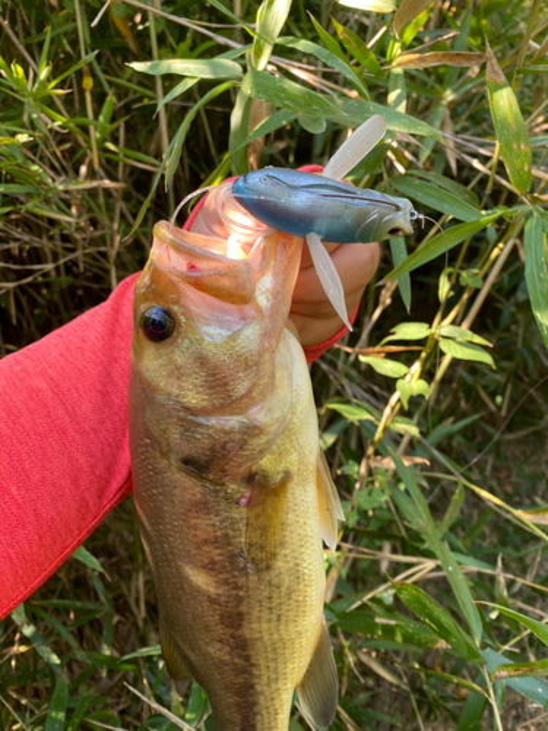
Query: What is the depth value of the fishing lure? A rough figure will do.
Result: Roughly 40 cm.
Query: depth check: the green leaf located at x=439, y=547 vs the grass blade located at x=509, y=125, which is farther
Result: I think the green leaf.
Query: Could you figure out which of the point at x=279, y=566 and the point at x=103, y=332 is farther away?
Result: It's the point at x=103, y=332.
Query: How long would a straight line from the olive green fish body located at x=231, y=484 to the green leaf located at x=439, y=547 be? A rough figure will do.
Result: Somewhere around 18 cm.
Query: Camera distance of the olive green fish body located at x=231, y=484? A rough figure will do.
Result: Close to 46 cm.
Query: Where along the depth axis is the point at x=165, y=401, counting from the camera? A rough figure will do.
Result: Depth: 45 cm.
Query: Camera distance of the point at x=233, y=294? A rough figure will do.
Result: 44 cm or so.
